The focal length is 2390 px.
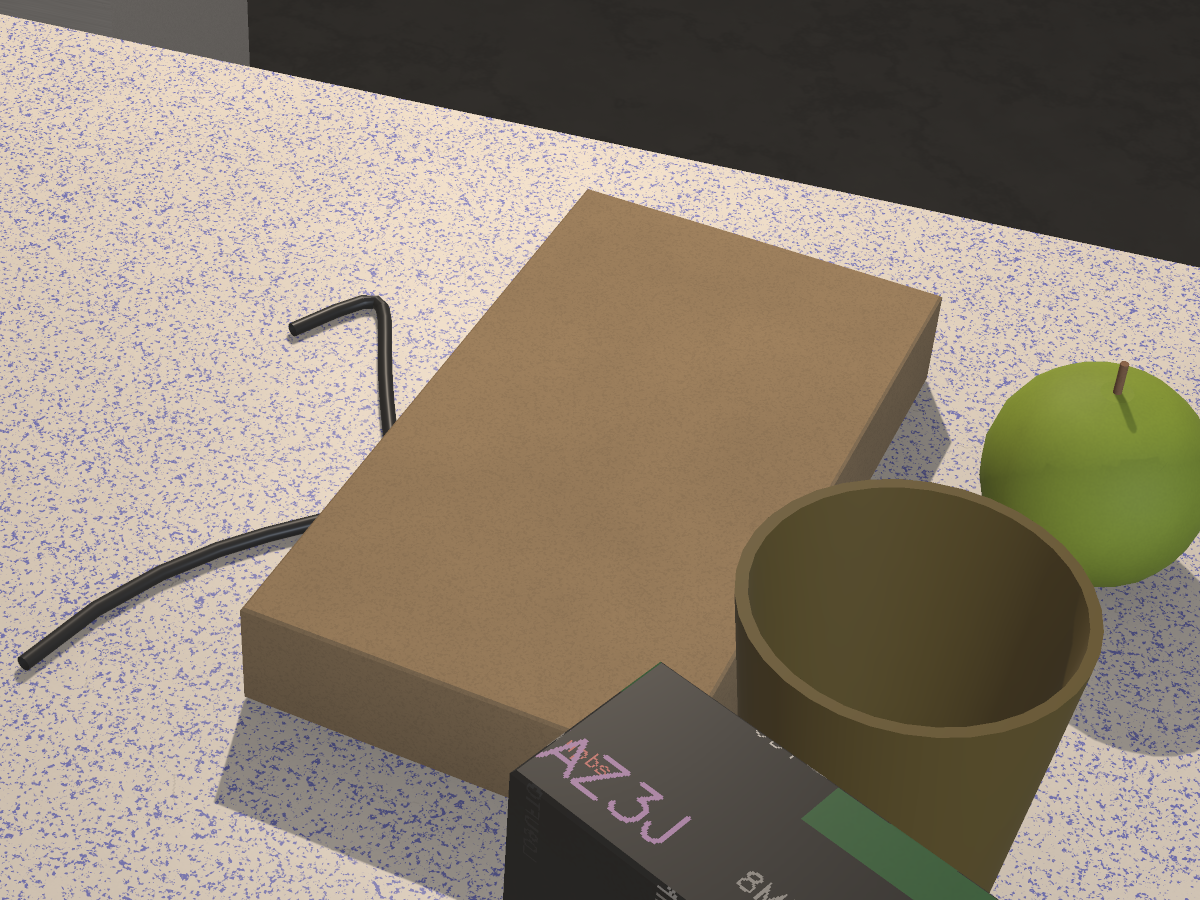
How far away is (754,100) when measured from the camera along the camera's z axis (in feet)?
6.721

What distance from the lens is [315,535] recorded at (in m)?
0.640

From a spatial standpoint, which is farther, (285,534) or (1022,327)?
(1022,327)

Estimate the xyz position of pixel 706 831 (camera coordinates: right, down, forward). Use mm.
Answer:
(17, 62, 389)

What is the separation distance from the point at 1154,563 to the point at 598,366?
16.9 cm

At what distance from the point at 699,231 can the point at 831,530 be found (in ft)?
0.708

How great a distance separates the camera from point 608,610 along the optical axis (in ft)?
2.049

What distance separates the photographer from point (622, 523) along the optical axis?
651mm

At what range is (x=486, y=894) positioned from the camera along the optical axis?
594 millimetres

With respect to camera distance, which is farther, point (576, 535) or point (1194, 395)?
point (1194, 395)

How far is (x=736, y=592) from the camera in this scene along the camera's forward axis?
0.529 metres

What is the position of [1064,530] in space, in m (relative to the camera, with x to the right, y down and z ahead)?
(0.128, 0.022, 0.658)

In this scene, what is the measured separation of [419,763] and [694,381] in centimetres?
14.7

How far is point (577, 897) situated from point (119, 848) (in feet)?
0.757

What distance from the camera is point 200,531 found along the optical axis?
0.687 meters

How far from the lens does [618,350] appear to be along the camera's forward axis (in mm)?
708

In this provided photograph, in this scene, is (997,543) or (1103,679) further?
(1103,679)
